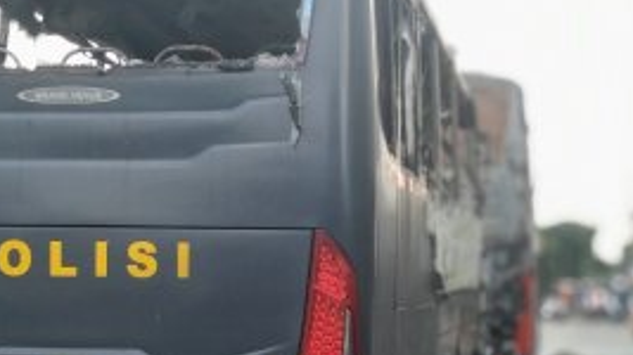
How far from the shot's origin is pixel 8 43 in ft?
16.8

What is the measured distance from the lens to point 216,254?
4836mm

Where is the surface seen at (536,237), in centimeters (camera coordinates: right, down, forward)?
(287, 79, 1770)

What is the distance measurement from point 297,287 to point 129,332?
2.06ft

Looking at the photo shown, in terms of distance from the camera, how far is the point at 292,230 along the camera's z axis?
4.81m

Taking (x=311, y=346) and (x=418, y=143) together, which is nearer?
(x=311, y=346)

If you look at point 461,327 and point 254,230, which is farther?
point 461,327

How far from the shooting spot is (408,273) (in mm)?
5980

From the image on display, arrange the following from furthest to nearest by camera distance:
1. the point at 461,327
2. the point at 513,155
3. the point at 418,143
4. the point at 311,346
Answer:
the point at 513,155 → the point at 461,327 → the point at 418,143 → the point at 311,346

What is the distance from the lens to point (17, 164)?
4965mm

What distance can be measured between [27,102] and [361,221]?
51.4 inches

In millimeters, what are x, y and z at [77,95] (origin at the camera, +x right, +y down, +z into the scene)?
(-876, -299, 4977)

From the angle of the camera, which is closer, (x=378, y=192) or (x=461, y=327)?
(x=378, y=192)

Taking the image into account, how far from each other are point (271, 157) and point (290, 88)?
254 millimetres

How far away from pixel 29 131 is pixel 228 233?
838mm

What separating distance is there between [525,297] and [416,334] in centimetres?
926

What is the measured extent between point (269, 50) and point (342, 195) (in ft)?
1.98

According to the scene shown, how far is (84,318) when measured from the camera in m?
4.88

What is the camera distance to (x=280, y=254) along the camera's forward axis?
481cm

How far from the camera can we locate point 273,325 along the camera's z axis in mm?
4795

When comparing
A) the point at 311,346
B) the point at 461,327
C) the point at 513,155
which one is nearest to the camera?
the point at 311,346

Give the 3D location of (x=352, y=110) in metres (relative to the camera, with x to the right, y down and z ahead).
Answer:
(0.13, -0.24, 4.87)

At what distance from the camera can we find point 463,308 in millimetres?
9005
